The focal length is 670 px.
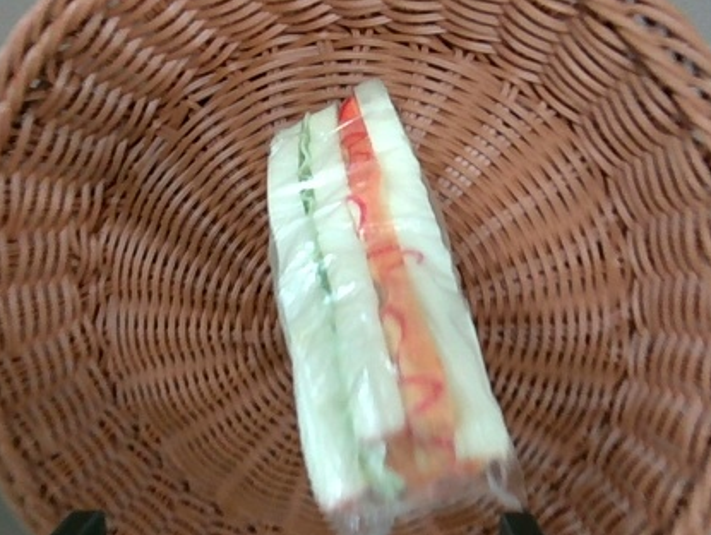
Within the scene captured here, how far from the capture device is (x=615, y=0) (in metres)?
0.200

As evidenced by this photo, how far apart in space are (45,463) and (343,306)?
0.533ft

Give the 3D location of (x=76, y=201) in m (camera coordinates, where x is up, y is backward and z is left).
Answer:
(0.026, -0.266, 0.111)

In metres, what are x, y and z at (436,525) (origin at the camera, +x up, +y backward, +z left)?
(-0.110, -0.276, -0.034)

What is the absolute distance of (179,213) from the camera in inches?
10.83

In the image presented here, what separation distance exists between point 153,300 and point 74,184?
5.5 cm

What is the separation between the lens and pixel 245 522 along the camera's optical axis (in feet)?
0.944

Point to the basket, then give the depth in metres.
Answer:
(113, 318), 0.282 metres

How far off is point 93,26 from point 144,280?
0.100 m

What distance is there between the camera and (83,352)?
28.0 centimetres

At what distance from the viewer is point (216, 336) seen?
0.912 ft

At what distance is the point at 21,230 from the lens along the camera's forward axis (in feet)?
0.833

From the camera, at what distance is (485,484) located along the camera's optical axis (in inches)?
6.31

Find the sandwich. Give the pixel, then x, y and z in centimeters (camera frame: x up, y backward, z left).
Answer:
(379,335), at (-1.7, -16.7, -0.6)

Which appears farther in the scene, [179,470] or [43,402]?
[179,470]

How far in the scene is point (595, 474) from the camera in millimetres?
255

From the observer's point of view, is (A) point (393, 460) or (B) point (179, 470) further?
(B) point (179, 470)

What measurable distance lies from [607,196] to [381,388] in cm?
13.7
